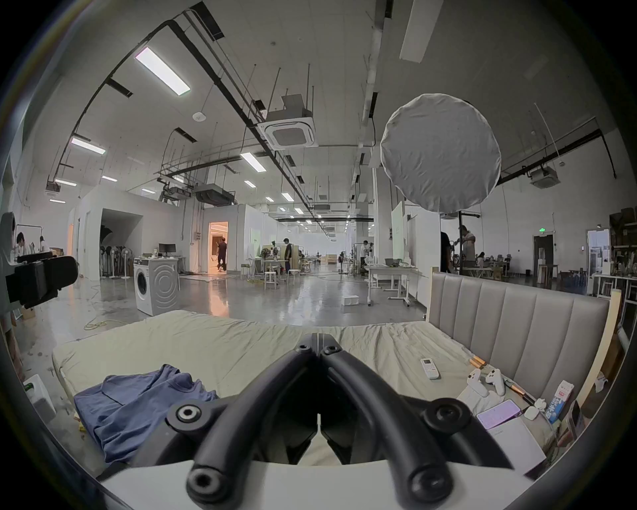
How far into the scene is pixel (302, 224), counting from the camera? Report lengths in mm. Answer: Approximately 8172mm.
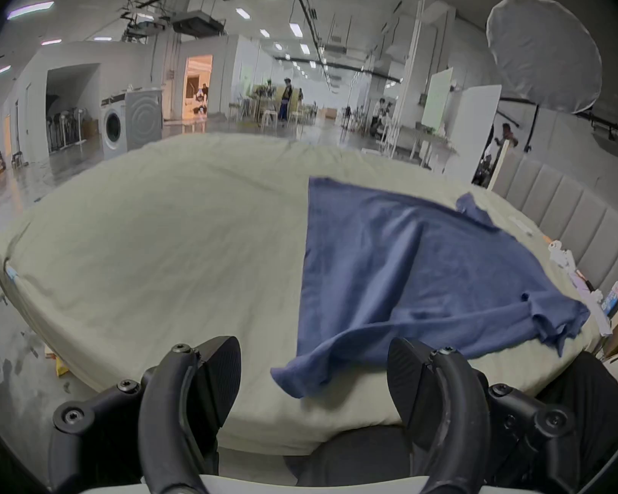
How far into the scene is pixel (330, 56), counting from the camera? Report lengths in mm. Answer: Approximately 5432mm.
